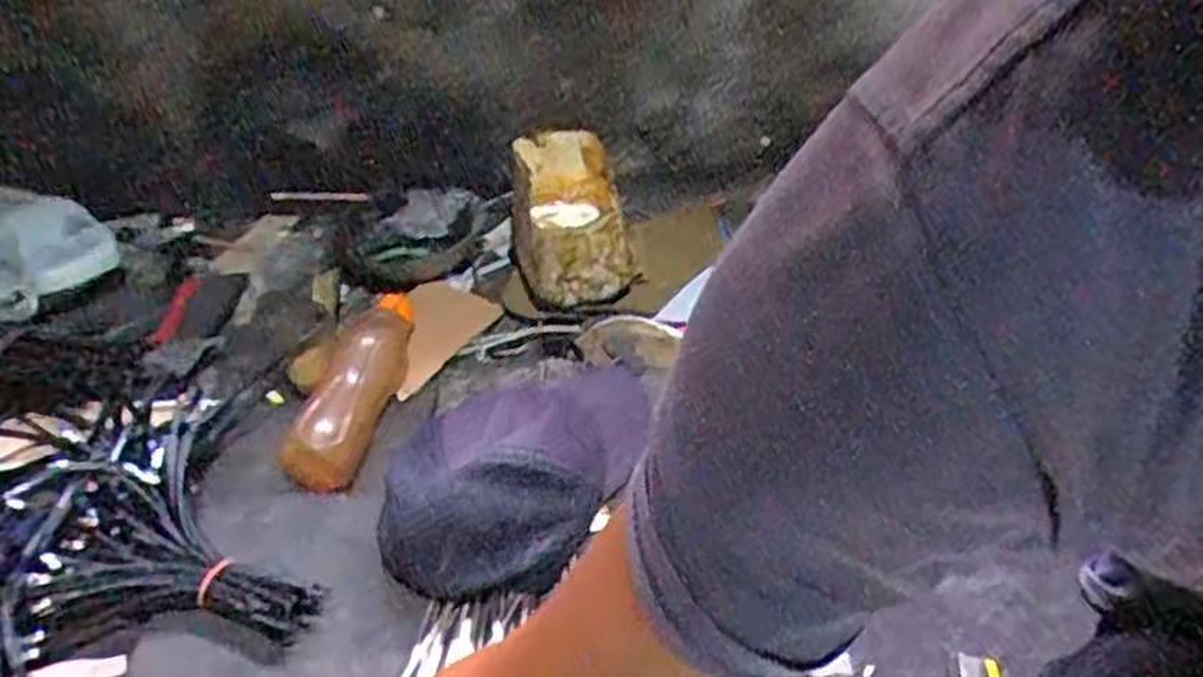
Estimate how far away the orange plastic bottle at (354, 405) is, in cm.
85.7
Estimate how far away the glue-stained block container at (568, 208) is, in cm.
99.1
